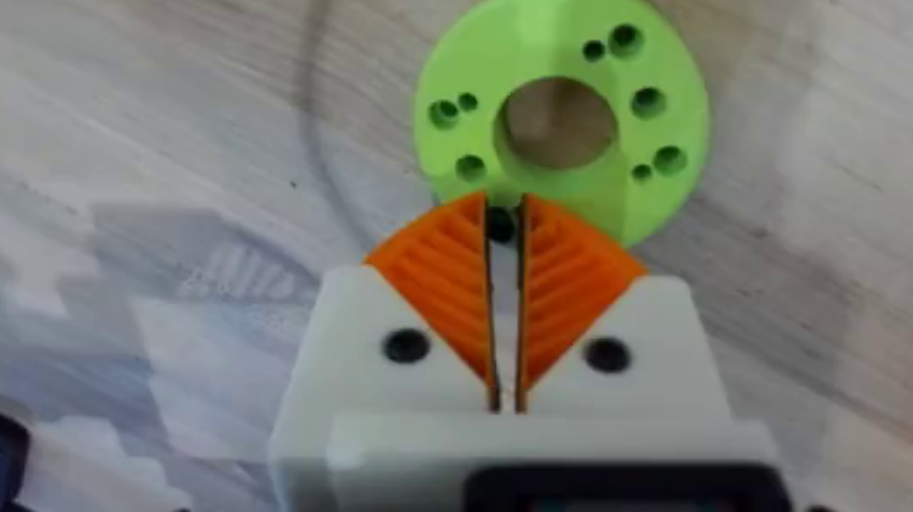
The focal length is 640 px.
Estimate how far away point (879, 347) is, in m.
0.228
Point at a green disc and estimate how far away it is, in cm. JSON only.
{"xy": [570, 28], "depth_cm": 19.5}
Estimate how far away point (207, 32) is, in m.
0.217
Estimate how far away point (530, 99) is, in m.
0.207
